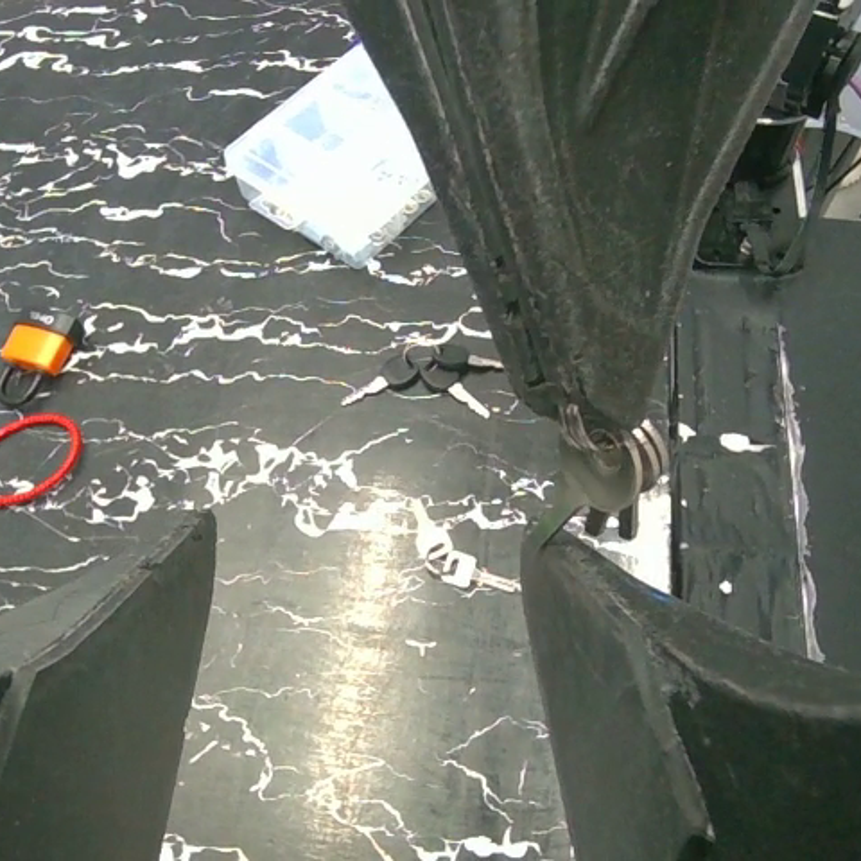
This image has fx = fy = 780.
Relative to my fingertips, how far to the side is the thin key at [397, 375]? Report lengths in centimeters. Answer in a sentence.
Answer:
The TCP must translate sideways to align with the thin key at [397, 375], by 1.7 cm right.
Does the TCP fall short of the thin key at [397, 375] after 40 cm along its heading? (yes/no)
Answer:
No
